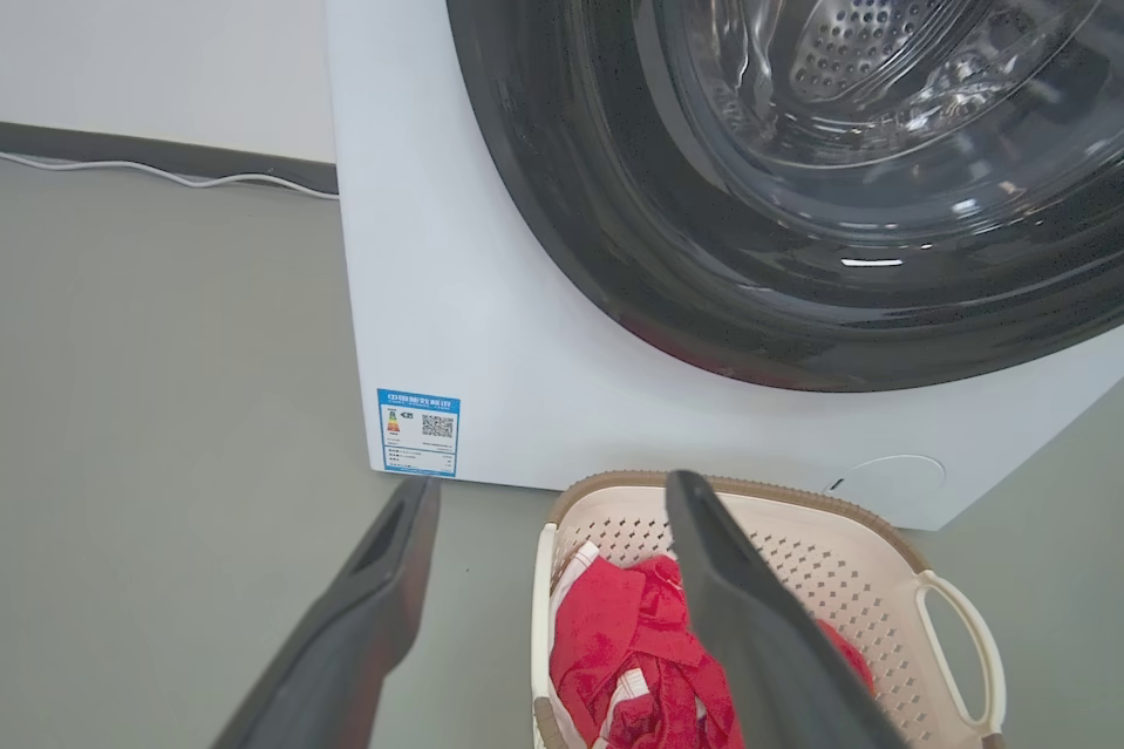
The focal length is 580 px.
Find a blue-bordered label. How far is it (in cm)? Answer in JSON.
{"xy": [419, 417], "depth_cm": 47.3}
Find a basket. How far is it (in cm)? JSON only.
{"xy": [846, 564], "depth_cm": 46.5}
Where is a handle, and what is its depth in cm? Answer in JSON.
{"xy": [930, 584], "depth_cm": 41.3}
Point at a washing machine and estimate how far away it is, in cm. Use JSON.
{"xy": [778, 242], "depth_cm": 34.5}
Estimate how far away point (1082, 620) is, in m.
0.615
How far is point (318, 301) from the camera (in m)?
0.680
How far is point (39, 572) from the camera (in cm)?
42.3
